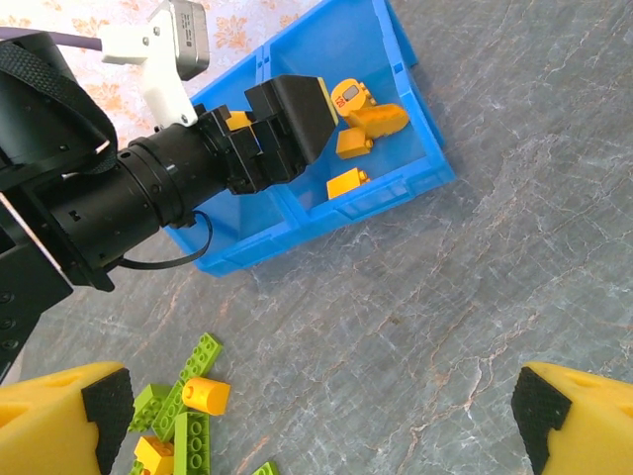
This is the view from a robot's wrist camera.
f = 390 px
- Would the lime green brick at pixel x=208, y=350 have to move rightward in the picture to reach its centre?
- Yes
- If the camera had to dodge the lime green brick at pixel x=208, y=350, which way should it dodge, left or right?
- Right
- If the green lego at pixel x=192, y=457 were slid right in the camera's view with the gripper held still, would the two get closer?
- Yes
